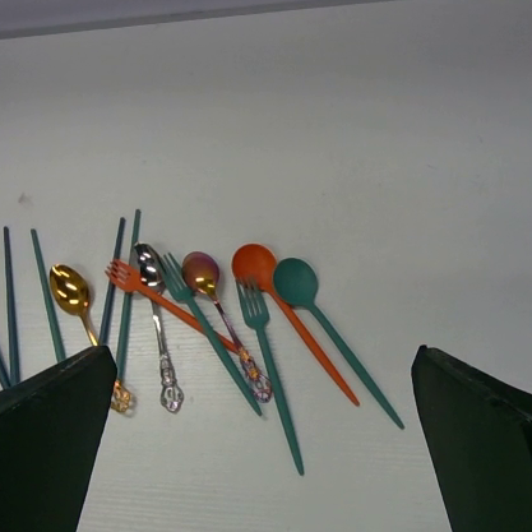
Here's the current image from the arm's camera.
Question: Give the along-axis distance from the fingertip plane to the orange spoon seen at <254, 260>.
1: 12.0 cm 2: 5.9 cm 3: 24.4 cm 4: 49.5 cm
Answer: 3

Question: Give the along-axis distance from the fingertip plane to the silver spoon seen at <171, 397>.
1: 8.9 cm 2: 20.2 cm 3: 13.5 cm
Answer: 3

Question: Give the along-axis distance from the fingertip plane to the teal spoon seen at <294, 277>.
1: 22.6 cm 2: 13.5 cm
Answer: 1

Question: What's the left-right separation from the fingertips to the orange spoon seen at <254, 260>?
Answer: 0.7 cm left

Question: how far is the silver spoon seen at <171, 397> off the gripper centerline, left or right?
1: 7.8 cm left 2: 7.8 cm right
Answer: 1

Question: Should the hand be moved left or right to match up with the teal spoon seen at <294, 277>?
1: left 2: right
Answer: 2

